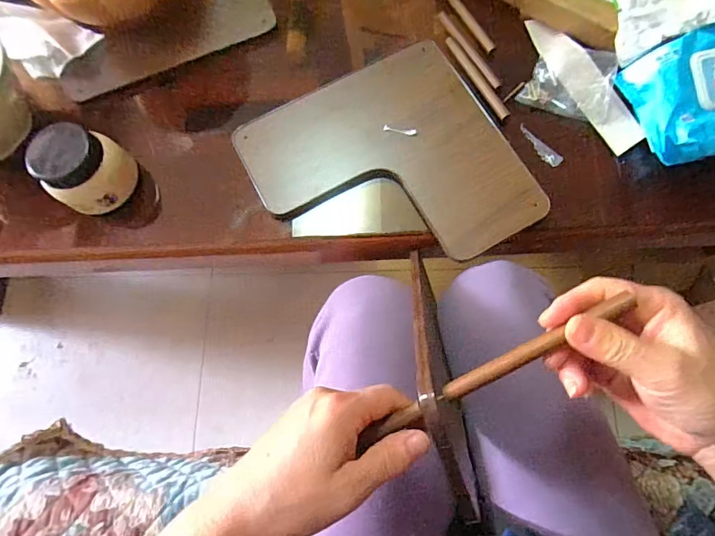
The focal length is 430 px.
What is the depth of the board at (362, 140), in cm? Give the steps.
Endpoints: (267, 212), (482, 105)
Actual span ≈ 26.0 cm
Span in pixels = √((482 − 267)² + (212 − 105)²) = 240 px
Distance from the camera = focal length × actual span / span in pixels = 430 × 26.0 / 240 = 46.6 cm
